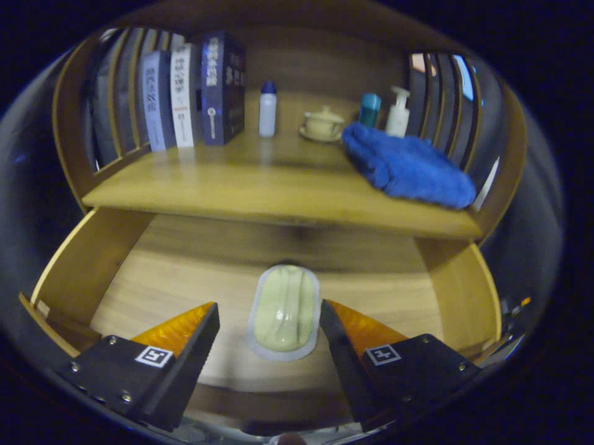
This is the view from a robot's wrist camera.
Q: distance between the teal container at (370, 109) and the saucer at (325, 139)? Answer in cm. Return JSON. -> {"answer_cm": 12.5}
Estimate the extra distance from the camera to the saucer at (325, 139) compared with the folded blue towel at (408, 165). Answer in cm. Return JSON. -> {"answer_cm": 14.8}
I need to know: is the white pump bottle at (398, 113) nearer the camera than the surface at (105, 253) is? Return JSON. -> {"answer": false}
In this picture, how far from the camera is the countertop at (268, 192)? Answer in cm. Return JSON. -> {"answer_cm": 19.9}
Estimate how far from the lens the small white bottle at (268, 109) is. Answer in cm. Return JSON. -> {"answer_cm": 31.2}
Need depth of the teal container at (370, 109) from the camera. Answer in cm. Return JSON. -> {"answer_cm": 31.8}
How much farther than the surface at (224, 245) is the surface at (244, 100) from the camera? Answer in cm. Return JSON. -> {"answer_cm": 7.7}
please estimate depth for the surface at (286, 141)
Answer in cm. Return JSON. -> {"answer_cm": 36.6}
